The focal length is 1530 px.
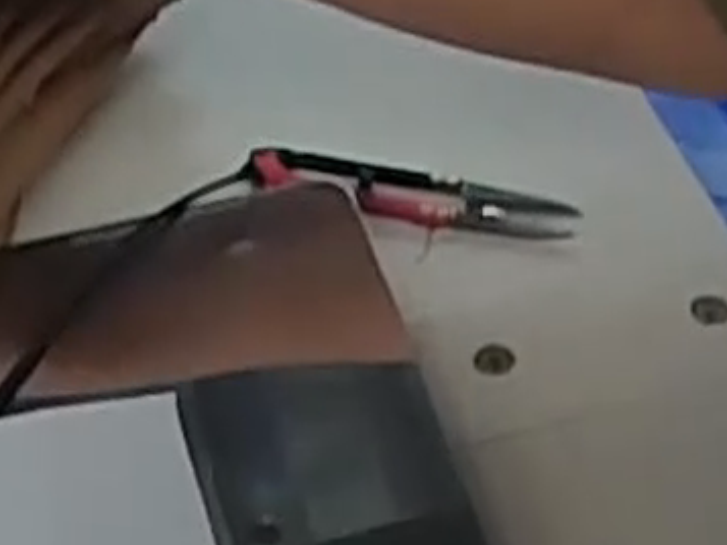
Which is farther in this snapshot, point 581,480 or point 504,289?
point 504,289

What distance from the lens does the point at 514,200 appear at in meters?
0.49

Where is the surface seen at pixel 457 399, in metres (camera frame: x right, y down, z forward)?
(0.027, 0.036, 0.435)

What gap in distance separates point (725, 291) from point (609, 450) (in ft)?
0.23

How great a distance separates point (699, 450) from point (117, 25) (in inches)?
9.81

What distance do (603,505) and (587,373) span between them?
0.156 ft

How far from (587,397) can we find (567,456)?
22mm

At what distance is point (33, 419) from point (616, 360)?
16.3cm

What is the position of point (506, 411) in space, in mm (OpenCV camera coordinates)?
(40, 39, 431)

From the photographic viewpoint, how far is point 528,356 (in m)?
0.45

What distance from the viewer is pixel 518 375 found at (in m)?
0.44

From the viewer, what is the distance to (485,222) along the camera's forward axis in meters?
0.48

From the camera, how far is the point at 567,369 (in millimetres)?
442

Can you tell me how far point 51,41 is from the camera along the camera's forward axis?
1.656 ft

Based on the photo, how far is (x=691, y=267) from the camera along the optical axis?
1.513 feet

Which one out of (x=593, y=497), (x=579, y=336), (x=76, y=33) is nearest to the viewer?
(x=593, y=497)

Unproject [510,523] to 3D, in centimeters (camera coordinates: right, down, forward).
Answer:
(3.9, 6.6, 40.4)

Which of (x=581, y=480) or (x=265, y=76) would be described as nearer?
(x=581, y=480)

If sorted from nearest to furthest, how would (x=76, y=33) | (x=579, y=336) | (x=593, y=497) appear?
(x=593, y=497), (x=579, y=336), (x=76, y=33)

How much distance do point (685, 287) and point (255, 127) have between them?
178 millimetres

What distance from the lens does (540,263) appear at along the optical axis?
0.47m

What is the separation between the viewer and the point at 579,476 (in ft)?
1.36
